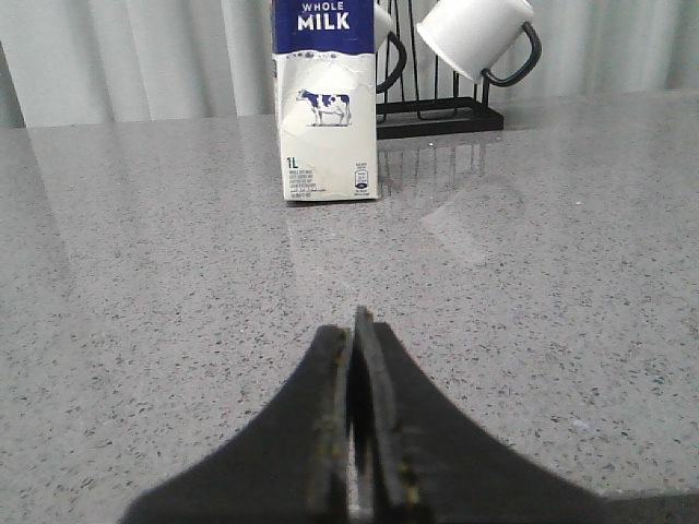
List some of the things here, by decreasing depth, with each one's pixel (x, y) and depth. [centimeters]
- black metal mug rack: [404, 110]; 70.9 cm
- white mug: [470, 35]; 53.2 cm
- white mug: [382, 20]; 52.2 cm
- milk carton: [324, 60]; 37.8 cm

